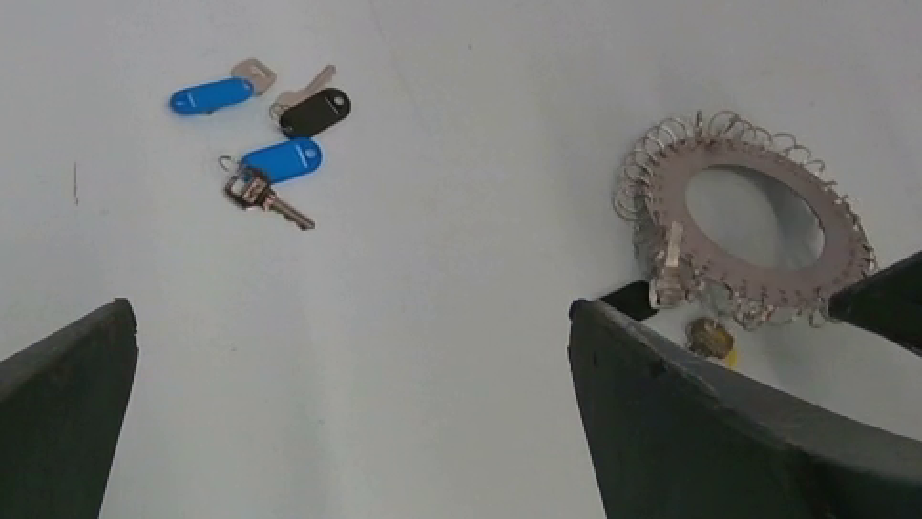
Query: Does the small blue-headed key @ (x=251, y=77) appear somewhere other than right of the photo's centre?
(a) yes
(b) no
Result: (a)
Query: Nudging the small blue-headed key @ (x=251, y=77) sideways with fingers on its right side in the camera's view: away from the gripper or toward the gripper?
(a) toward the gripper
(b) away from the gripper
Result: (b)
